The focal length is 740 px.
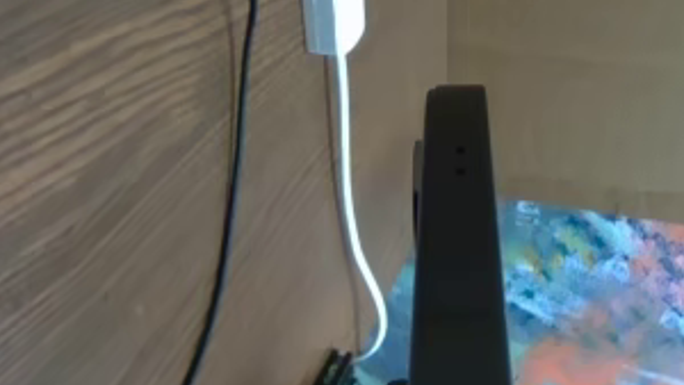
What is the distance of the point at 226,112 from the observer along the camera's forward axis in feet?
1.47

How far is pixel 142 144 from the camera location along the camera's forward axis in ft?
1.25

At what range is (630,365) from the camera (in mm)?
1045

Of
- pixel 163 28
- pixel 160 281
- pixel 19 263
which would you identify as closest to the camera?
pixel 19 263

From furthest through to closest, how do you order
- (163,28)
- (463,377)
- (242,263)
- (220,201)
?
(242,263), (220,201), (163,28), (463,377)

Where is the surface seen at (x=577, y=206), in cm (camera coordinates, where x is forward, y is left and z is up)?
(94.8, -31.2, -1.9)

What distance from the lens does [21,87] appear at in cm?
30.5

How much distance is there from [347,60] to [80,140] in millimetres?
302

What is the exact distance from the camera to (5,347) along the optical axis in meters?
0.32

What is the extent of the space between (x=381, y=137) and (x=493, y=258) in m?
0.63

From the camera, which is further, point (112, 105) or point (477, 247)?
point (112, 105)

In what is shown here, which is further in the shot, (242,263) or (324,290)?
(324,290)

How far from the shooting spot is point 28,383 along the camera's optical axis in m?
0.33

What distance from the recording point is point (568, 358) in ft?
3.54

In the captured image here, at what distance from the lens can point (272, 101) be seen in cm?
49.8

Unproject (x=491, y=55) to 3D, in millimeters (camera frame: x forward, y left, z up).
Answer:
(895, -185, 169)

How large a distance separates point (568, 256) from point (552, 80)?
0.26 meters

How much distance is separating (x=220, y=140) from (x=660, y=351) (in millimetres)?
817

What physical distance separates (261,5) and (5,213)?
8.39 inches

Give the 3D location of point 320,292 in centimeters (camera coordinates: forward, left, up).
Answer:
(62.6, 1.5, -8.2)

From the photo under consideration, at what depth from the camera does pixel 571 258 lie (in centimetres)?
99.3

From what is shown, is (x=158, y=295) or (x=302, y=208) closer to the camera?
(x=158, y=295)

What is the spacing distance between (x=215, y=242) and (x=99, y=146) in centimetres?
12.2
